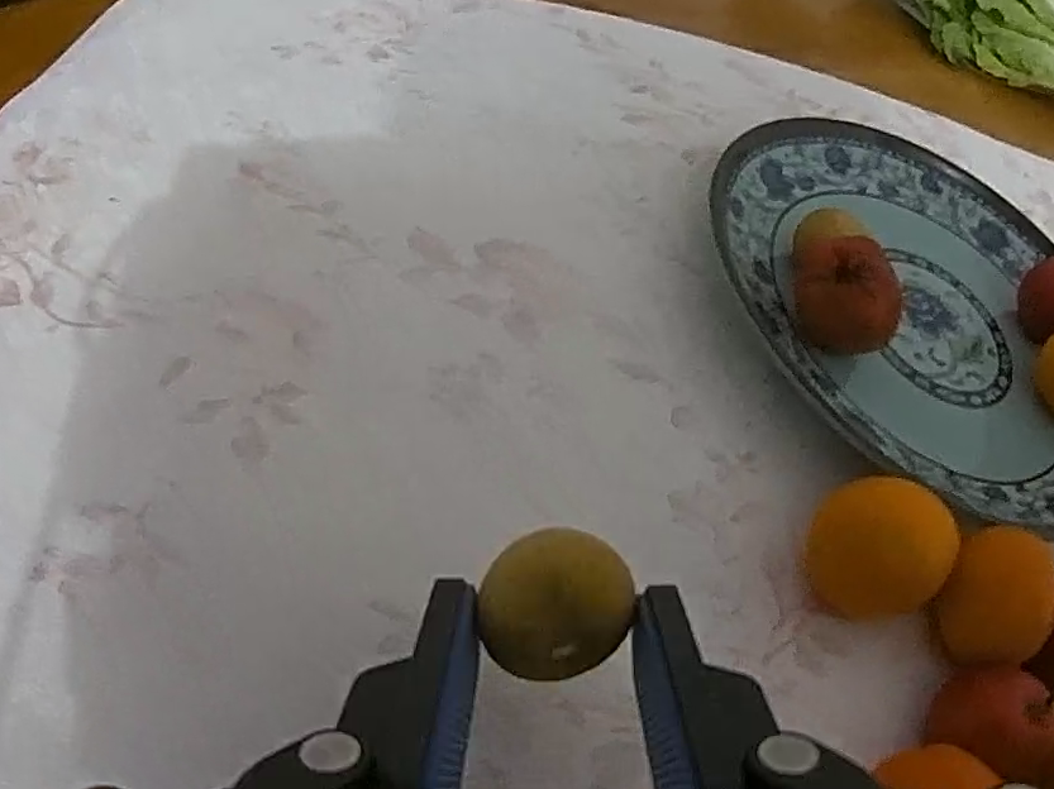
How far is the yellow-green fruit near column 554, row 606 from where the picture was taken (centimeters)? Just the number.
11.0
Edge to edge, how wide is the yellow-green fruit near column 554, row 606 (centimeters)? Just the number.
2.3
